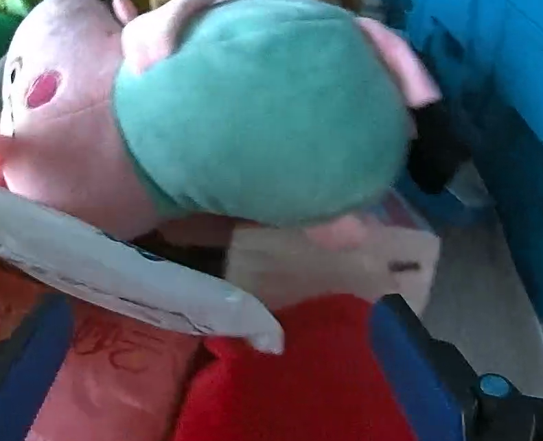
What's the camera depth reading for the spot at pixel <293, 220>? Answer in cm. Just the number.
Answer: 14.5
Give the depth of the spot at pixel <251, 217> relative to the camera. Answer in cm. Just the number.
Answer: 14.9
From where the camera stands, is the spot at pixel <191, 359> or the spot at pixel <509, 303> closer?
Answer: spot at pixel <191, 359>
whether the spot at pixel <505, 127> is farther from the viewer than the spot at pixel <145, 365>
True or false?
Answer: True
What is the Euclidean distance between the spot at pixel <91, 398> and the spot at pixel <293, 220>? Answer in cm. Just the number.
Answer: 10.0
